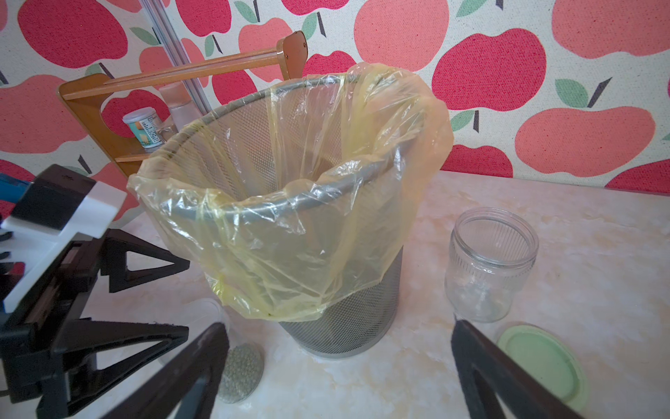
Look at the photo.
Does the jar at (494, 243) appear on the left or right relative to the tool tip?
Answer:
right
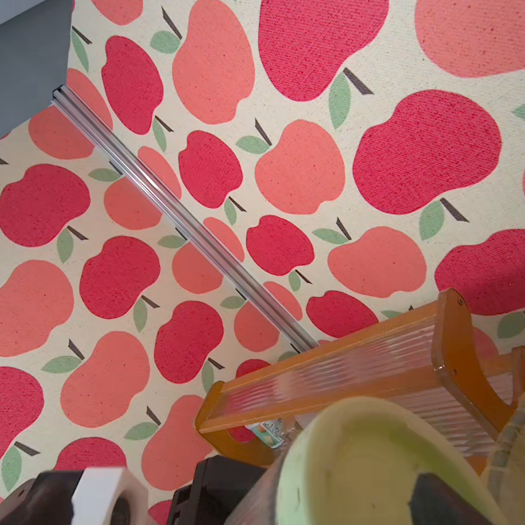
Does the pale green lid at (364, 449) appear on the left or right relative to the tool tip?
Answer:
right
